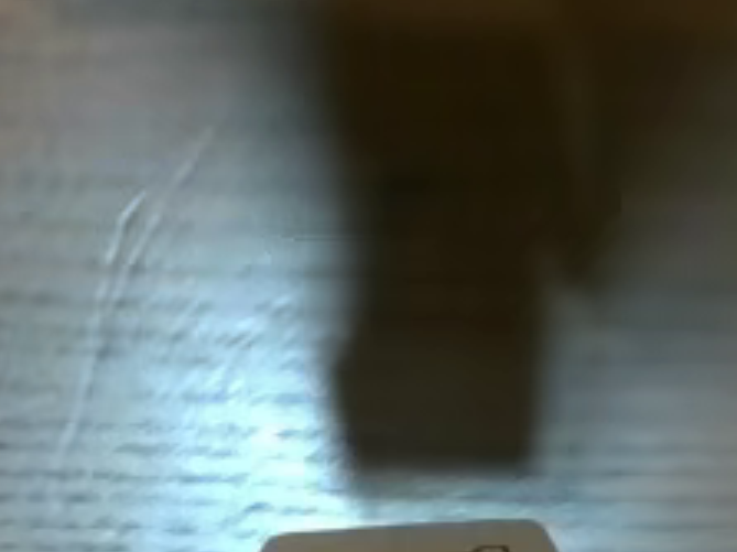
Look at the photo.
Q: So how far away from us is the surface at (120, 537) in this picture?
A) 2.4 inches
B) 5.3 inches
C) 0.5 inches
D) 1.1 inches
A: B
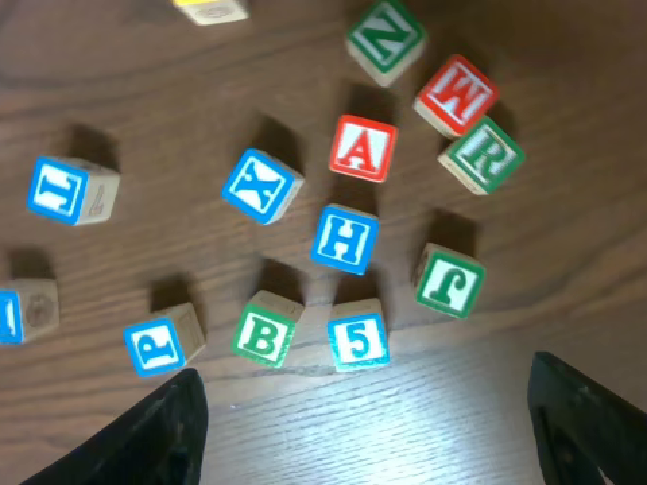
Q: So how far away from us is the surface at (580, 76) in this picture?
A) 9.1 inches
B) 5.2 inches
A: A
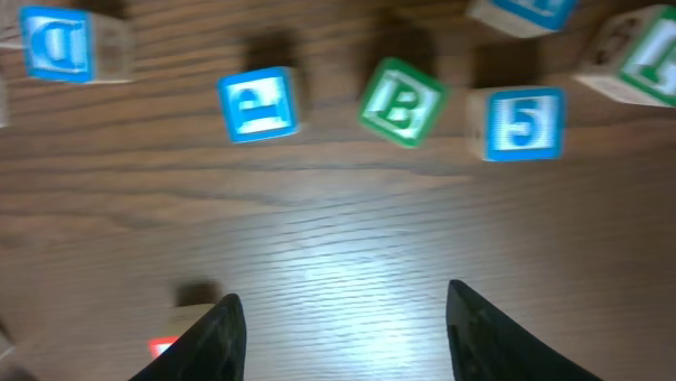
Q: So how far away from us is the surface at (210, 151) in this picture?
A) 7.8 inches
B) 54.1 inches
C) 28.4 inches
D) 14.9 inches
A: A
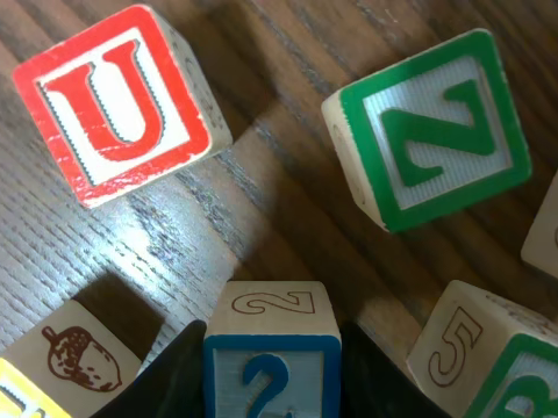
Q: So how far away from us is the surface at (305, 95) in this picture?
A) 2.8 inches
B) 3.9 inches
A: B
